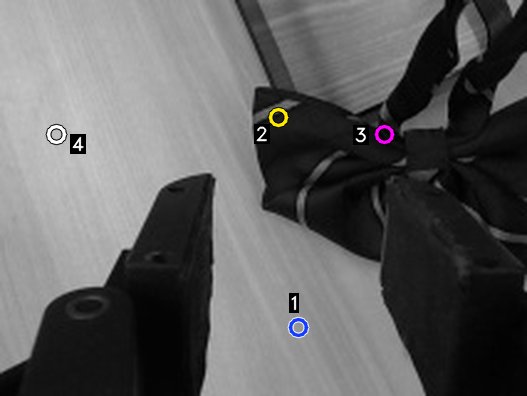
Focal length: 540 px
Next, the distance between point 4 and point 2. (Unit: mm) 116 mm.
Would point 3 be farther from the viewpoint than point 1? No.
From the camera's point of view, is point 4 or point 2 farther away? Point 4.
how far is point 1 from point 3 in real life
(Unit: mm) 94 mm.
